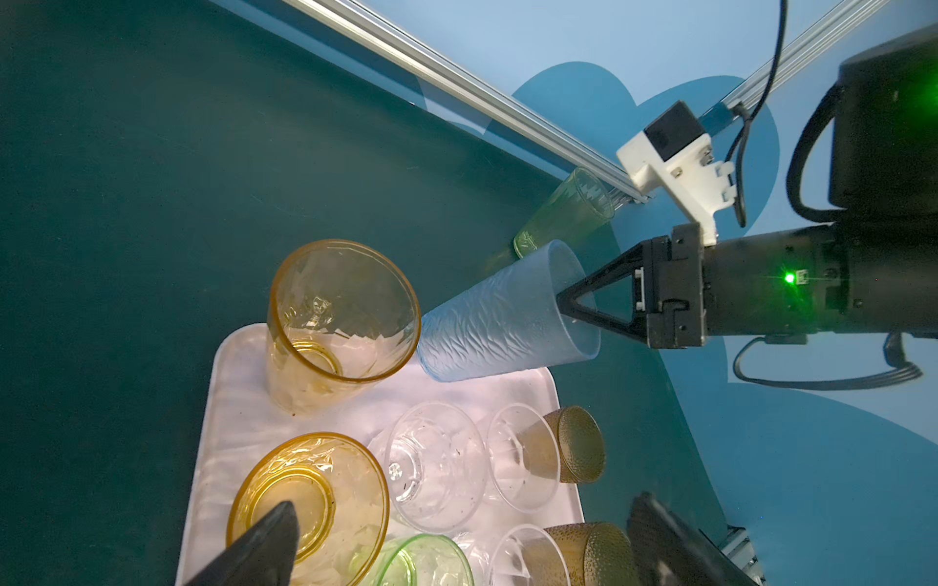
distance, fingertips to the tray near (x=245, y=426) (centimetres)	21.7
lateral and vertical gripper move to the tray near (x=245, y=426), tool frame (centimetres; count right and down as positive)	(-15.7, 8.4)
